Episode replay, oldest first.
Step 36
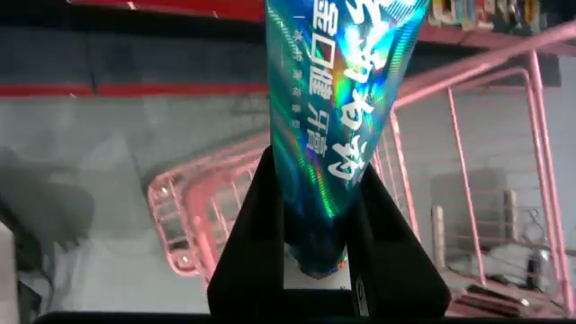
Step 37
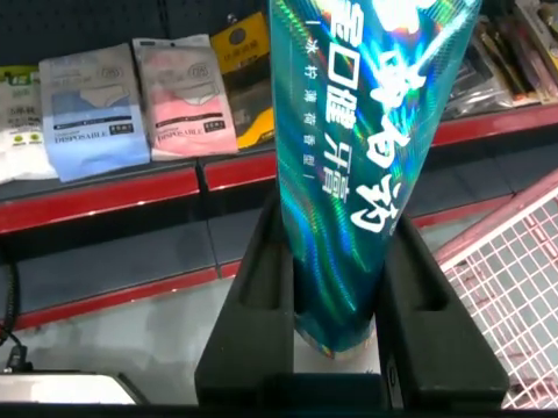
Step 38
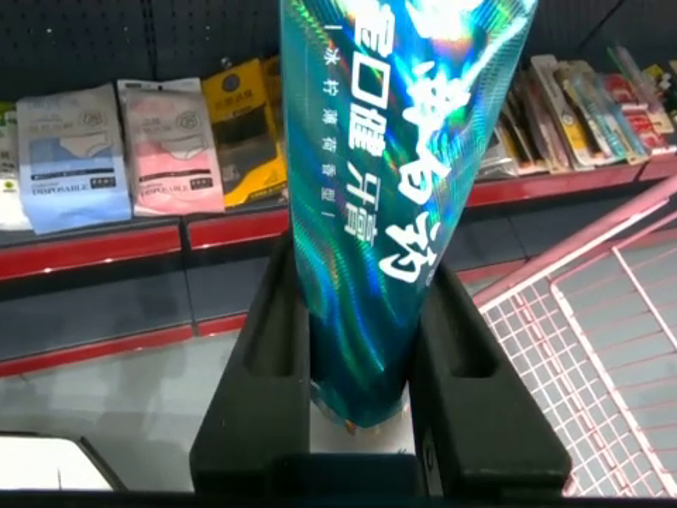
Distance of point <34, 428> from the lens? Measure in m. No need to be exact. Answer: 0.87 metres
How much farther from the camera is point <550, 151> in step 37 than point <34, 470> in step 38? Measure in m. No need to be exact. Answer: 0.44 metres
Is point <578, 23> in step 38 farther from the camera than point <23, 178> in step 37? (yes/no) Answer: yes
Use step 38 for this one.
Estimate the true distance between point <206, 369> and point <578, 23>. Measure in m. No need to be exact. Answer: 1.06 metres
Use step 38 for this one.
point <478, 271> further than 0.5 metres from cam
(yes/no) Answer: yes
